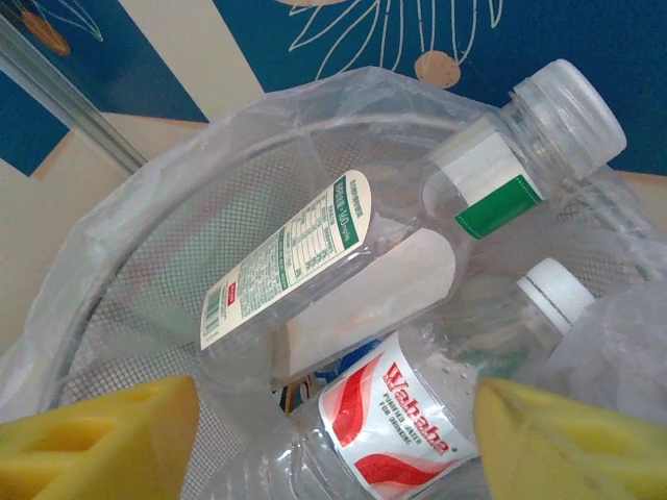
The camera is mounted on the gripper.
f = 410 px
To fit around the bottle at column 376, row 252, the fingers should spread 6.4 centimeters.
Judging from the image, the bottle at column 376, row 252 is about 19.4 centimeters long.
In real life, the white cap at column 564, row 101 is about 3.9 centimeters long.
The range from the camera to the bottle at column 376, row 252 is 15.7 centimeters.
